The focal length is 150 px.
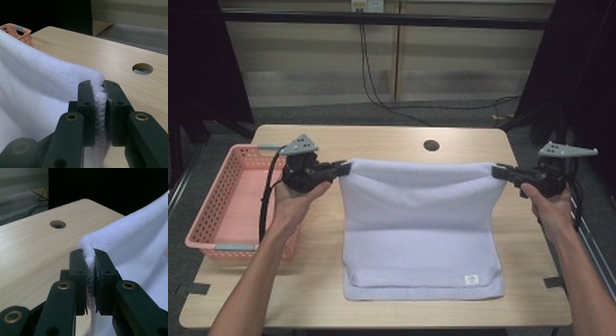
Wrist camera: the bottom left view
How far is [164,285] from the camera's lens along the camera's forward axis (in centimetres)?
35.4

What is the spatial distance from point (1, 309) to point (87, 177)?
1033mm

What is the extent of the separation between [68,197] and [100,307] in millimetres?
1248

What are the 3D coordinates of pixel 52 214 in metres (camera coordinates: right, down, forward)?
(-0.106, -0.124, 0.496)

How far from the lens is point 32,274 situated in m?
0.302

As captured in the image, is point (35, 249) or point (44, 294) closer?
point (44, 294)

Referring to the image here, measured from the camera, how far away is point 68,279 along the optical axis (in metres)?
0.086

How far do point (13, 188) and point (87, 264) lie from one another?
1.680 metres

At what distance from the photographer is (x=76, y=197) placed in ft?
3.884

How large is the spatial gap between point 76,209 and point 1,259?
0.329 meters

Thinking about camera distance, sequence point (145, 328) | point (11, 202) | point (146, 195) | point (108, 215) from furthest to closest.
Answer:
point (11, 202)
point (146, 195)
point (108, 215)
point (145, 328)

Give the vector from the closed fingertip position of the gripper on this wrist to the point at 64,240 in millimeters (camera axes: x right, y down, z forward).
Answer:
(-53, -38, 291)

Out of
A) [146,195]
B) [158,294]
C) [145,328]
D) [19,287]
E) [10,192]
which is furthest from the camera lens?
[10,192]

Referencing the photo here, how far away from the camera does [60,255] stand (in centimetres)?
35.9

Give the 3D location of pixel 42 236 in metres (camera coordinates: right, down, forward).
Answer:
(-0.110, -0.040, 0.399)

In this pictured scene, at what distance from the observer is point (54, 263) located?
33.6 centimetres

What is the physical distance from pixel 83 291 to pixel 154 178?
88.3cm

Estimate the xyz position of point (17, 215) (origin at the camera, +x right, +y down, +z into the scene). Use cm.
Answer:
(-72.5, -40.2, 160.9)

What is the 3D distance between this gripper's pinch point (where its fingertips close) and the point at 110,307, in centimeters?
4.2

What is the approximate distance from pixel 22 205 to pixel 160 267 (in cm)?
177.4

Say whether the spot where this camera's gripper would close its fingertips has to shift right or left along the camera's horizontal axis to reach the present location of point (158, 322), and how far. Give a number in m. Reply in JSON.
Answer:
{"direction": "right", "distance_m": 0.023}

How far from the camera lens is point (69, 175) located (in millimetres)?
1140

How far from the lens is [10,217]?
1552mm

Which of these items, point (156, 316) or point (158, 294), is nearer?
point (156, 316)

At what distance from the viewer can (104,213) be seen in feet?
1.888

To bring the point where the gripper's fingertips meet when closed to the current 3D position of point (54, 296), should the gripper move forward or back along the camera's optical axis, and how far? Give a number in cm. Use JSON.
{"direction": "back", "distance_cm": 5.1}

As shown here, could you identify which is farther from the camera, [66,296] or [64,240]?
[64,240]
